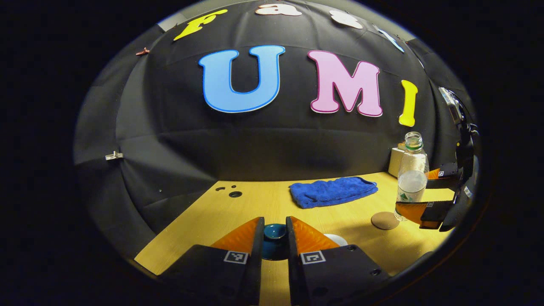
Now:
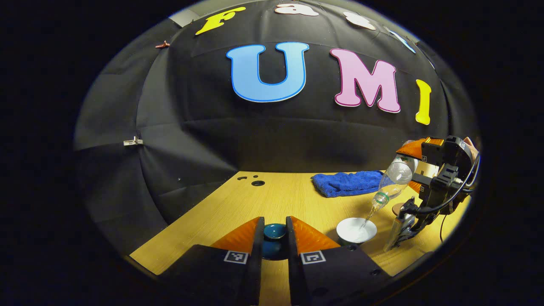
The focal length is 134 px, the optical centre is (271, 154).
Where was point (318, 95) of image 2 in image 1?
[294, 102]
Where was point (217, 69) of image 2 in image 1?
[190, 77]
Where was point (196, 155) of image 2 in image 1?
[175, 167]
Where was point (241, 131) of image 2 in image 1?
[215, 142]
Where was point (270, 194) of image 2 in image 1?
[248, 205]
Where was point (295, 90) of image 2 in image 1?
[268, 98]
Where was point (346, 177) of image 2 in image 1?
[324, 186]
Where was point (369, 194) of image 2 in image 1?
[347, 203]
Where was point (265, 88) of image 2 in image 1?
[237, 97]
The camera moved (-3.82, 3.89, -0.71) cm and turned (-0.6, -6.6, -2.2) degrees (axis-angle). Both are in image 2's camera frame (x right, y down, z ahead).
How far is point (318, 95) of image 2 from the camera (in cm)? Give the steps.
In image 1: (294, 102)
Lens distortion: too large to triangulate
Estimated depth ≈ 43.2 cm
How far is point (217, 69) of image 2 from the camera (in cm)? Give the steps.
In image 1: (190, 77)
Lens distortion: too large to triangulate
Estimated depth ≈ 40.5 cm
